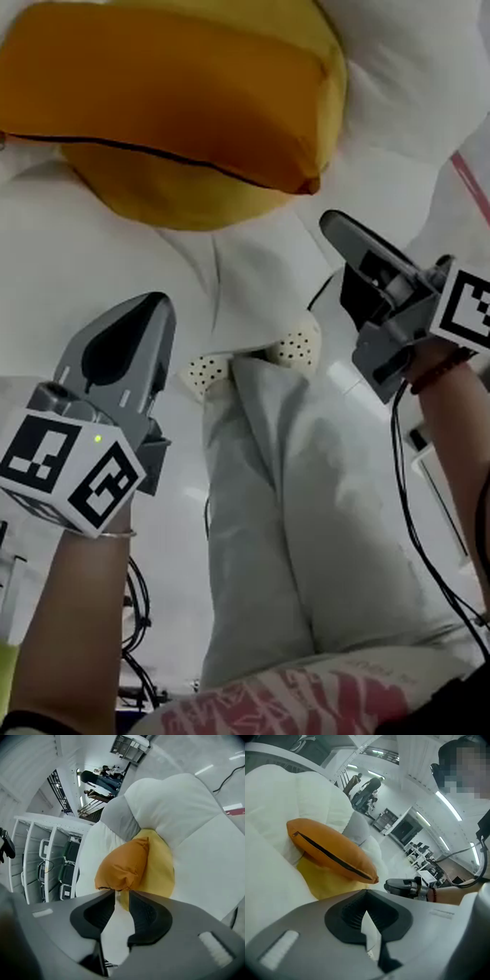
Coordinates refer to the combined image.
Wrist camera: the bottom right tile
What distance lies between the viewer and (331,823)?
0.373 metres

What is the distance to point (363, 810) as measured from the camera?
3563 millimetres

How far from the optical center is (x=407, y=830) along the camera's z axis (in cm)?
496.4

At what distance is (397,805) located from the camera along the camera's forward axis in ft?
10.615

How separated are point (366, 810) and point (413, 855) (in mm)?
3651

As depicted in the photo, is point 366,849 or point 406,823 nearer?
point 366,849

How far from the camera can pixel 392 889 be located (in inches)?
8.94

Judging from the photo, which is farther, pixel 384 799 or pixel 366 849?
pixel 384 799

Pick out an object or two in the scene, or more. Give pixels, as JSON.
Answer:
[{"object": "pillow", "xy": [331, 855]}]

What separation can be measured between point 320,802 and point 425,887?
0.543 m

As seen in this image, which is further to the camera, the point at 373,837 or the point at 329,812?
the point at 373,837

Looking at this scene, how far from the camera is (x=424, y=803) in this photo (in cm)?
268.7

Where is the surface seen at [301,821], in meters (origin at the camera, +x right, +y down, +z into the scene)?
(-0.197, -0.108, 0.155)

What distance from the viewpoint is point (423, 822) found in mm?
4140

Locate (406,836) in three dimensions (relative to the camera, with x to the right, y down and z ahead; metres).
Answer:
(3.043, -1.643, 5.121)

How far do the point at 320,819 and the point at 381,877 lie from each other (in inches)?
19.22

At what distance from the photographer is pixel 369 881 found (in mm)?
260

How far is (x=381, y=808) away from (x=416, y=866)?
387.2 cm
